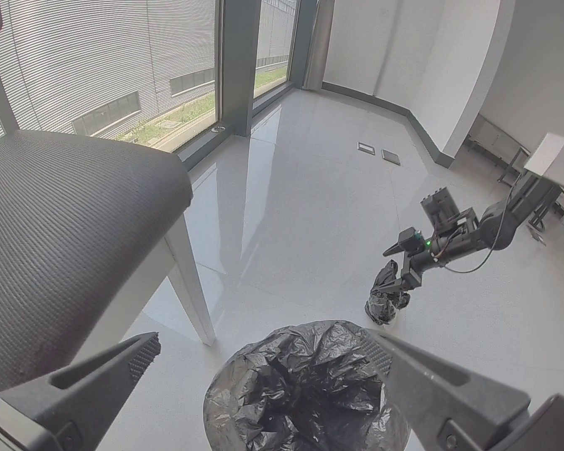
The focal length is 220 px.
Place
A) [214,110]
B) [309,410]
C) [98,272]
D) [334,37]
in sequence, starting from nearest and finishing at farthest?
[98,272] < [309,410] < [214,110] < [334,37]

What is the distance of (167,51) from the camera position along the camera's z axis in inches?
22.64

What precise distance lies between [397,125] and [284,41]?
52.95 inches

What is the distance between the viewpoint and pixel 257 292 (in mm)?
561

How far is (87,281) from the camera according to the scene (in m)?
0.07

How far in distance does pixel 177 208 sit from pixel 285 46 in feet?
7.82

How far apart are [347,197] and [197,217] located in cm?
60.8

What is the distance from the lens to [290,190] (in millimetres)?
874

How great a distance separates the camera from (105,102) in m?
0.44

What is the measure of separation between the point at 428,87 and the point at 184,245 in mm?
2684

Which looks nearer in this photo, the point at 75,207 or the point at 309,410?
the point at 75,207

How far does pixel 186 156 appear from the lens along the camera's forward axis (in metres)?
0.82

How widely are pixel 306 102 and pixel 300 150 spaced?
1.00 m

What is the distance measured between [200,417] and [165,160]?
0.49 m

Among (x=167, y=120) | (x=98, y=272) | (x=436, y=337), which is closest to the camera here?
(x=98, y=272)

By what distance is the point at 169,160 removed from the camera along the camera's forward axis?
133mm

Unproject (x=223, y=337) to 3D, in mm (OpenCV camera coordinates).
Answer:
(-133, 265, 464)

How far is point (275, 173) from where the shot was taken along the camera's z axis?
0.94m

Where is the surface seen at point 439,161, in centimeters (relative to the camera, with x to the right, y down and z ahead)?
(120.2, -47.5, 143.5)

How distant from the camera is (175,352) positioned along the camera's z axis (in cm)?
41.2

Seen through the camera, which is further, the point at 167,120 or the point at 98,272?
the point at 167,120

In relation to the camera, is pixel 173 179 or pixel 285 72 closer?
pixel 173 179

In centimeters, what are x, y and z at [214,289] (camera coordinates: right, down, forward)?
(-17.7, 16.9, 54.2)
